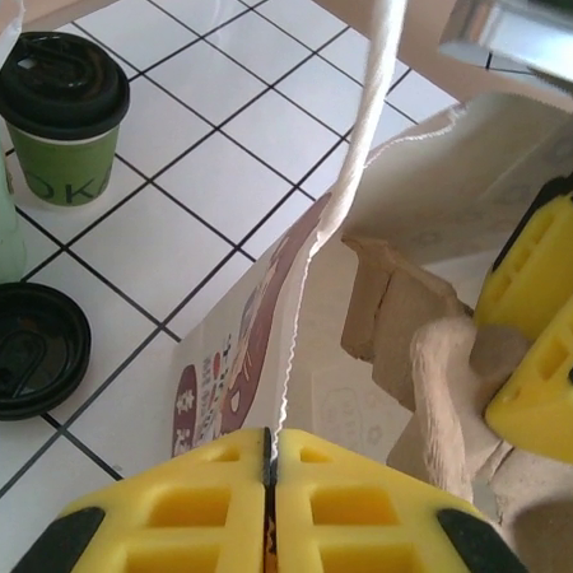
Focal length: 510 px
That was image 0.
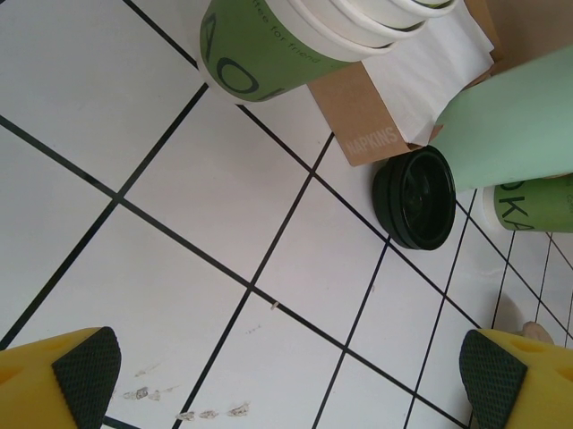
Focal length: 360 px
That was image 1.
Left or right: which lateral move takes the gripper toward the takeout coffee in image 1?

Right.

